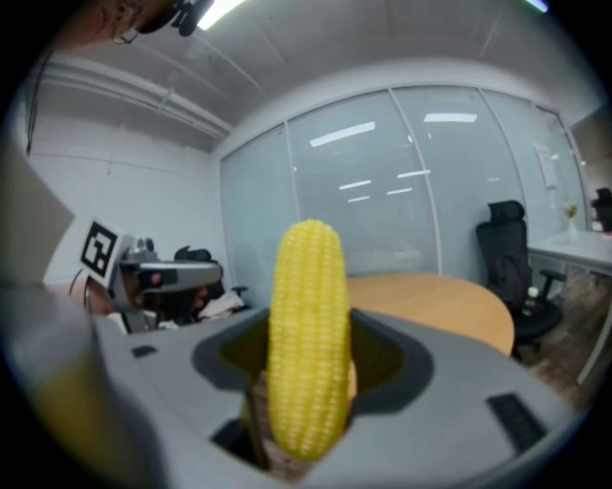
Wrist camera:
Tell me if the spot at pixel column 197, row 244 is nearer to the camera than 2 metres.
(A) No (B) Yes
B
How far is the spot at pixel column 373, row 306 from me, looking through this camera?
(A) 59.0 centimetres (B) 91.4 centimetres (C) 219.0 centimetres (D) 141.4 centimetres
A
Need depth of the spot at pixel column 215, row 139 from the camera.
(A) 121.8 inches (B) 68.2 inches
B
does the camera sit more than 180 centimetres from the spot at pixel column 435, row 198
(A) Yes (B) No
B
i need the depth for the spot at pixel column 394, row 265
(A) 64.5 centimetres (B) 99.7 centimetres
B
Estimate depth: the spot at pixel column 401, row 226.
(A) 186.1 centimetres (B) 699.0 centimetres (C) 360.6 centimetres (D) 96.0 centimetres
D
